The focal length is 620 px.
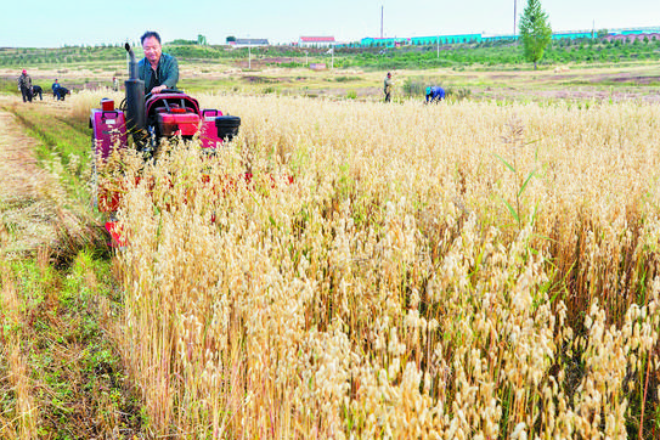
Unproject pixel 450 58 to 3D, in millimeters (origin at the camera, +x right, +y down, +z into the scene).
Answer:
(15196, -20350, 80023)

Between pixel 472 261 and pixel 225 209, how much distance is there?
1.82 meters

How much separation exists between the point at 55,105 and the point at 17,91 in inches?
846

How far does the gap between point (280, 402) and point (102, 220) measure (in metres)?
4.46

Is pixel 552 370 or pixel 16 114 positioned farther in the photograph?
pixel 16 114

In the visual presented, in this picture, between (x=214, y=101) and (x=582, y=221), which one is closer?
(x=582, y=221)

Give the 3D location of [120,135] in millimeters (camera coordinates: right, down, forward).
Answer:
(-2245, -907, 6662)

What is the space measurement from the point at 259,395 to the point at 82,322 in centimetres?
219

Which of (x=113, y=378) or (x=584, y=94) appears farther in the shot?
(x=584, y=94)

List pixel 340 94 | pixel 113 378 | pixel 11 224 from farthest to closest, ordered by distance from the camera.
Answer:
pixel 340 94, pixel 11 224, pixel 113 378

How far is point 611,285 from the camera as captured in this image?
3770 mm

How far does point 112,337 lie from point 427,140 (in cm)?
549

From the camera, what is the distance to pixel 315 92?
3504 cm

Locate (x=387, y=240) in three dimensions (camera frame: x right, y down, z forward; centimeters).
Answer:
(29, 10, 317)

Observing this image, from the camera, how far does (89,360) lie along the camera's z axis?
12.2 ft

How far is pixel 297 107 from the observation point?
14.3 metres

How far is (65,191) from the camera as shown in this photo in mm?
8030

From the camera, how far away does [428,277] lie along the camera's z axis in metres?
3.54

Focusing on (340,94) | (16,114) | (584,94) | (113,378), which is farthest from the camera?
(340,94)

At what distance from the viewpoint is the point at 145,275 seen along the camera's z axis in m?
3.44

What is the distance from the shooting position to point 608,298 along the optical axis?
367cm

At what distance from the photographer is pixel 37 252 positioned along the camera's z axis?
5.79m

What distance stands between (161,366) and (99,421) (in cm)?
46
